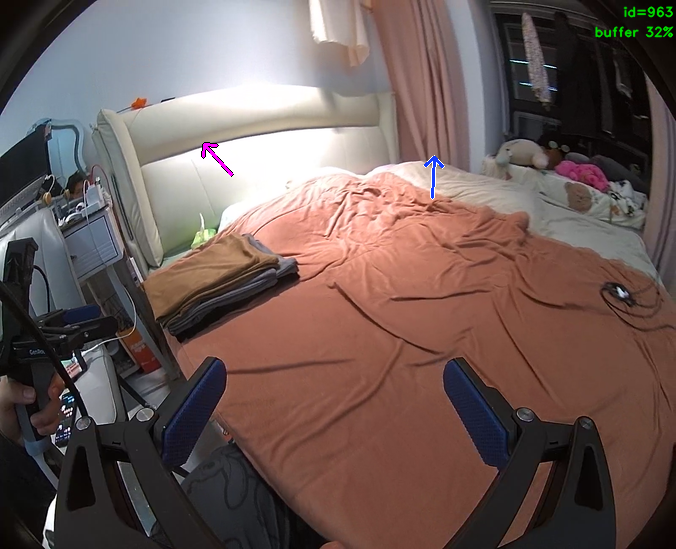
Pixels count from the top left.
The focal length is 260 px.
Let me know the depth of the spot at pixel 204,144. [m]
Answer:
0.98 m
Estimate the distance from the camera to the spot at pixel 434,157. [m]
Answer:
1.56 m
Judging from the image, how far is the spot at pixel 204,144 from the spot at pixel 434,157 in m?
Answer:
1.38 m
